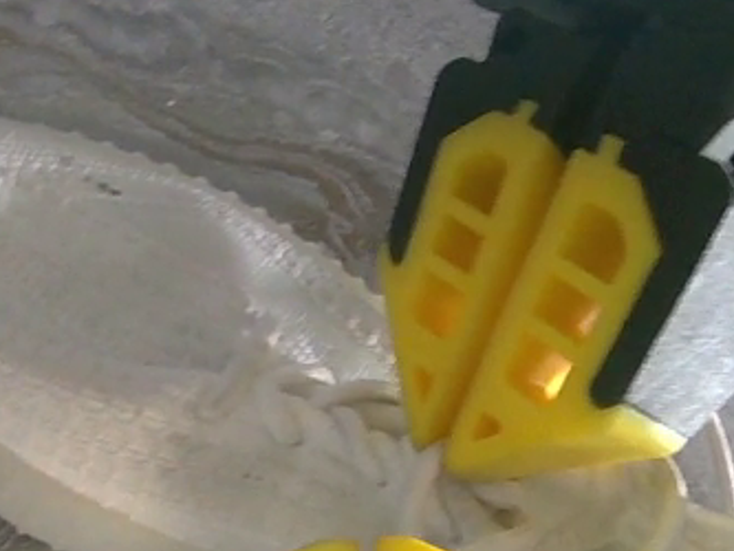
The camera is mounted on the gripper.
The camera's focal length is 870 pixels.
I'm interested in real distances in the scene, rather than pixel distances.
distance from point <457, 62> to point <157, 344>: 9.2 centimetres
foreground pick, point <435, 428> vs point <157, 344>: point <435, 428>
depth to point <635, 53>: 12.6 centimetres
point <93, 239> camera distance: 19.4 centimetres
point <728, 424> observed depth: 28.4 centimetres
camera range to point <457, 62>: 15.0 centimetres
